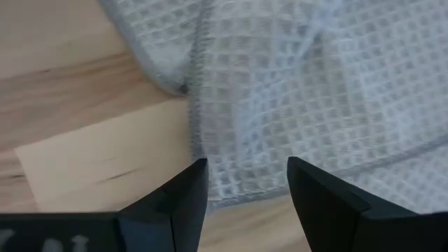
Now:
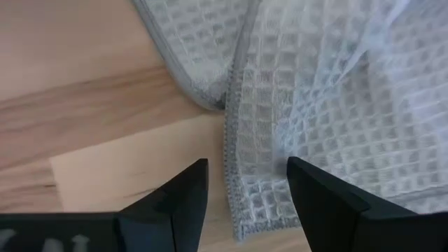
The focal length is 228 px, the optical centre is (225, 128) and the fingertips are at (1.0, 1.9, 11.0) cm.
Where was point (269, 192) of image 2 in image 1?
[236, 170]
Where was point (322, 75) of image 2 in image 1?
[277, 58]
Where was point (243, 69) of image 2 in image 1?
[203, 53]
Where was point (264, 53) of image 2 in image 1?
[222, 37]
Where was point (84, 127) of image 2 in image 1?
[51, 115]
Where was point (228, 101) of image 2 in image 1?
[191, 85]
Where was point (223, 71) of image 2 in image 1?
[185, 55]
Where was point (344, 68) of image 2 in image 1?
[297, 50]
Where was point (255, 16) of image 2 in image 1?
[212, 2]
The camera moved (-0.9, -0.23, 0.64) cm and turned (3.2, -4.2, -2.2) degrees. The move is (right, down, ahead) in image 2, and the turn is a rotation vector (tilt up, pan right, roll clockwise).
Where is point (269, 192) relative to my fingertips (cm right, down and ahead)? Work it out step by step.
In image 1: (236, 170)
Lens distortion: small
Without the rotation = (236, 170) rotated by (-3.2, 4.2, 2.2) degrees = (251, 184)
Disparity in x = 251 - 269 = -18 px
Pixels from centre = 251 - 225 = 26 px
Depth = (focal length · move right - pixels from centre · move ahead) / disparity = (228 · (-0.9) - 26 · 0.64) / (-18) = (-205.2 - 16.64) / (-18) = -221.84 / (-18) = 12.3 cm
Right of the camera = (x - centre x) · depth / focal length = (269 - 225) · 12.3 / 228 = 2.4 cm
Down from the camera = (y - centre y) · depth / focal length = (192 - 128) · 12.3 / 228 = 3.5 cm
Offset = (right, down, depth) - fingertips = (2.4, 3.5, 12.3) - (1.0, 1.9, 11.0) = (1.4, 1.6, 1.3) cm
Would closing now pinch that exact spot? no
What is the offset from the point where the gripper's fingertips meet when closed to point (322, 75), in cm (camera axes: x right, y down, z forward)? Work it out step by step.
In image 1: (277, 58)
Lens distortion: small
Without the rotation = (277, 58) rotated by (-3.2, 4.2, 2.2) degrees = (296, 73)
Disparity in x = 296 - 322 = -26 px
Pixels from centre = 296 - 225 = 71 px
Depth = (focal length · move right - pixels from centre · move ahead) / disparity = (228 · (-0.9) - 71 · 0.64) / (-26) = (-205.2 - 45.44) / (-26) = -250.64 / (-26) = 9.6 cm
Right of the camera = (x - centre x) · depth / focal length = (322 - 225) · 9.6 / 228 = 4.1 cm
Down from the camera = (y - centre y) · depth / focal length = (75 - 128) · 9.6 / 228 = -2.2 cm
Offset = (right, down, depth) - fingertips = (4.1, -2.2, 9.6) - (1.0, 1.9, 11.0) = (3.1, -4.1, -1.4) cm
Would closing now pinch that exact spot? no
